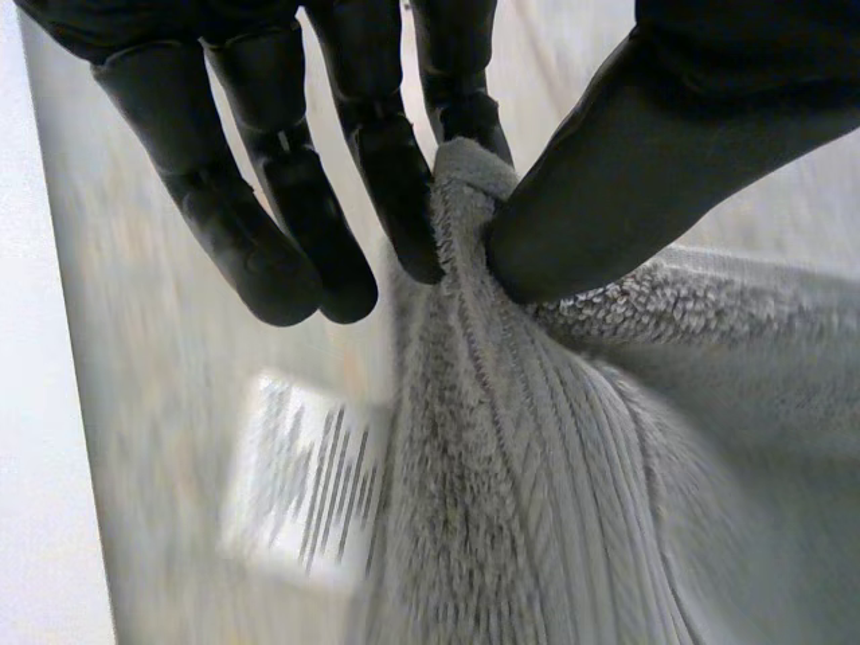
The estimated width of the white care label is 14.4 centimetres.
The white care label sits 50.7 centimetres from the camera.
